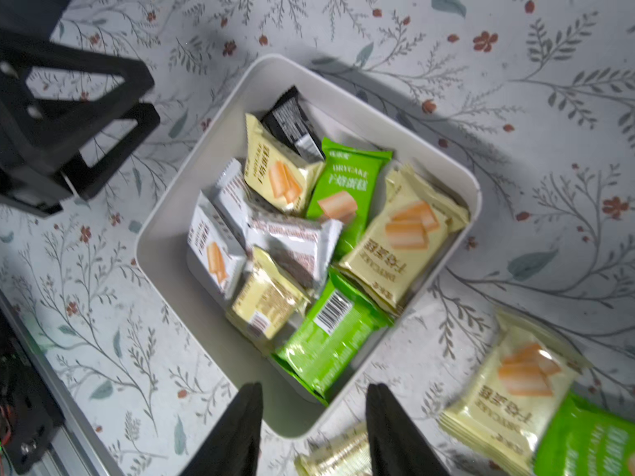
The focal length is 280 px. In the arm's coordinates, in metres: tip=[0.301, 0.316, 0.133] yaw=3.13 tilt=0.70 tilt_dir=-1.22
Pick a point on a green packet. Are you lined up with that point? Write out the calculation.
Green packet: pixel (327, 336)
Spot straight below the gripper: (356, 349)
Gap right in the image ~ -0.019 m
Gap up in the image ~ 0.008 m
Image right, in the arm's axes = (cos(yaw), sin(yaw)) = (cos(3.13), sin(3.13)) = (-1.000, 0.012)
Image up, in the arm's axes = (-sin(yaw), cos(yaw)) = (-0.012, -1.000)
Move = gap right * image right + gap up * image up = -0.019 * (-1.000, 0.012) + 0.008 * (-0.012, -1.000) = (0.019, -0.008) m
Target = tip + move = (0.301, 0.316) + (0.019, -0.008) = (0.320, 0.308) m
Length of the move = sqrt(0.019**2 + (-0.008)**2) = 0.021 m
Lined up (within 0.02 m)? 0.021 >= 0.02, so no
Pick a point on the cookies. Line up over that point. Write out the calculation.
Cookies: pixel (297, 247)
Spot straight below the gripper: (356, 349)
Gap right in the image ~ -0.040 m
Gap up in the image ~ 0.065 m
Image right, in the arm's axes = (cos(yaw), sin(yaw)) = (cos(3.13), sin(3.13)) = (-1.000, 0.012)
Image up, in the arm's axes = (-sin(yaw), cos(yaw)) = (-0.012, -1.000)
Move = gap right * image right + gap up * image up = -0.040 * (-1.000, 0.012) + 0.065 * (-0.012, -1.000) = (0.039, -0.065) m
Target = tip + move = (0.301, 0.316) + (0.039, -0.065) = (0.340, 0.251) m
Length of the move = sqrt(0.039**2 + (-0.065)**2) = 0.076 m
Already lined up (within 0.02 m)? 0.076 >= 0.02, so no
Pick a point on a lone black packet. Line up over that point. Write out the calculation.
Lone black packet: pixel (291, 121)
Spot straight below the gripper: (356, 349)
Gap right in the image ~ -0.054 m
Gap up in the image ~ 0.167 m
Image right, in the arm's axes = (cos(yaw), sin(yaw)) = (cos(3.13), sin(3.13)) = (-1.000, 0.012)
Image up, in the arm's axes = (-sin(yaw), cos(yaw)) = (-0.012, -1.000)
Move = gap right * image right + gap up * image up = -0.054 * (-1.000, 0.012) + 0.167 * (-0.012, -1.000) = (0.052, -0.168) m
Target = tip + move = (0.301, 0.316) + (0.052, -0.168) = (0.353, 0.148) m
Length of the move = sqrt(0.052**2 + (-0.168)**2) = 0.176 m
Already lined up (within 0.02 m)? 0.176 >= 0.02, so no
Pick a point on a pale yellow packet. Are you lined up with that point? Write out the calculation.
Pale yellow packet: pixel (518, 383)
Spot straight below the gripper: (356, 349)
Gap right in the image ~ 0.095 m
Gap up in the image ~ -0.016 m
Image right, in the arm's axes = (cos(yaw), sin(yaw)) = (cos(3.13), sin(3.13)) = (-1.000, 0.012)
Image up, in the arm's axes = (-sin(yaw), cos(yaw)) = (-0.012, -1.000)
Move = gap right * image right + gap up * image up = 0.095 * (-1.000, 0.012) + (-0.016) * (-0.012, -1.000) = (-0.095, 0.017) m
Target = tip + move = (0.301, 0.316) + (-0.095, 0.017) = (0.206, 0.333) m
Length of the move = sqrt((-0.095)**2 + 0.017**2) = 0.097 m
Lined up (within 0.02 m)? 0.097 >= 0.02, so no
